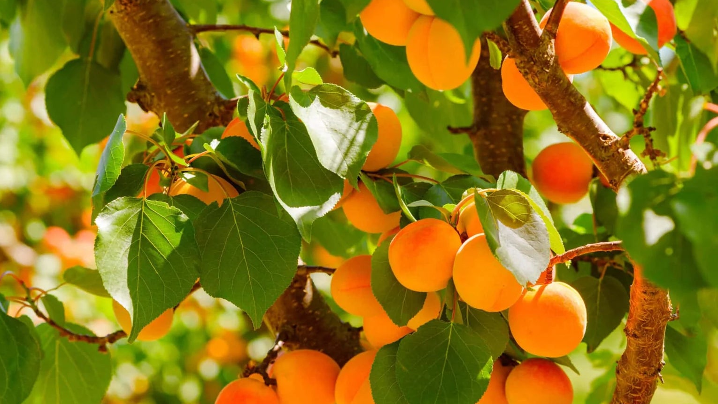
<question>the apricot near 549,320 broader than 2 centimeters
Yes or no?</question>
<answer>yes</answer>
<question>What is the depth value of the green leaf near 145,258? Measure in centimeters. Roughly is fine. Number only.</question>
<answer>65</answer>
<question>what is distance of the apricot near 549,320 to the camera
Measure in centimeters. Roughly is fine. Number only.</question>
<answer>66</answer>
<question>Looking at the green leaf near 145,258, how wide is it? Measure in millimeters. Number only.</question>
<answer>61</answer>
